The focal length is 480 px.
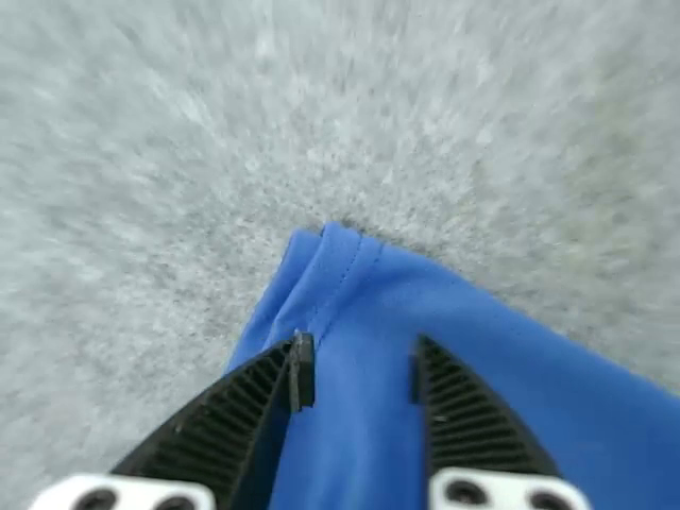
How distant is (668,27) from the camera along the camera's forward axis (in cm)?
14.3

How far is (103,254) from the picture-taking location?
6.15 inches

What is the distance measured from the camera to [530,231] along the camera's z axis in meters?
0.157

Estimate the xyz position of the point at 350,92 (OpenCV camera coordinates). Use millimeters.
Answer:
(7, -49, 151)

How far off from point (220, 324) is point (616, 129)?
0.139 metres

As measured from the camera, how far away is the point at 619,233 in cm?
15.4

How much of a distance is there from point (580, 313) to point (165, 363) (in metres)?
0.138

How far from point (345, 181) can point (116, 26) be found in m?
0.084

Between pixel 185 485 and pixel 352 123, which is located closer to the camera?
pixel 185 485

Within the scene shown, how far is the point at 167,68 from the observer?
0.150m

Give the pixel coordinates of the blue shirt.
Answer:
[479,360]

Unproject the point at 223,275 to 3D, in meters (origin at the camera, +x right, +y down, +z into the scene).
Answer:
(-0.034, 0.008, 0.158)

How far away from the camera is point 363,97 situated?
151 mm

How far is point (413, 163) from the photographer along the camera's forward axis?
6.07 inches

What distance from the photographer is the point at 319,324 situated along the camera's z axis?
14.9 cm
